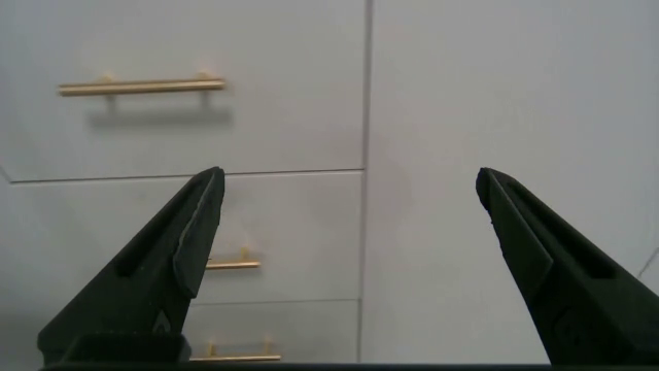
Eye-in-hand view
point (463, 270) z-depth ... 502 millimeters.
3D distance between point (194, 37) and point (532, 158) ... 380 millimeters.
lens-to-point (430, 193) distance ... 413 millimeters.
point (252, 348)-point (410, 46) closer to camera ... Point (410, 46).
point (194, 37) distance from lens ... 293 millimeters.
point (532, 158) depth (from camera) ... 389 millimeters.
